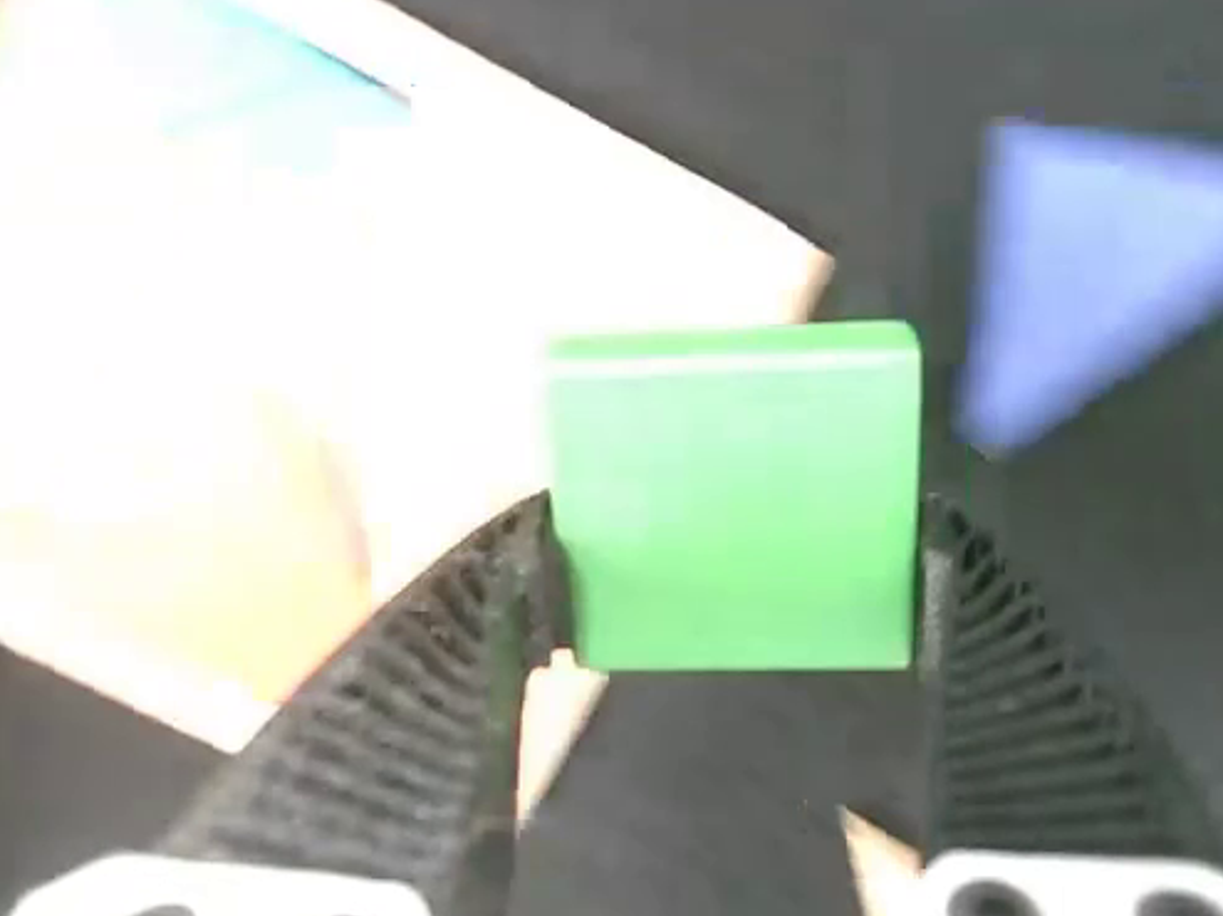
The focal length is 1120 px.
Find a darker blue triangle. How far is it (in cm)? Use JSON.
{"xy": [1125, 256], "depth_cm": 17.3}
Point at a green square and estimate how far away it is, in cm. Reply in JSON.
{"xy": [734, 481], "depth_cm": 12.1}
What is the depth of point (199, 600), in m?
0.19
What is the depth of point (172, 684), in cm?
19.3
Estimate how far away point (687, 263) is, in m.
0.18
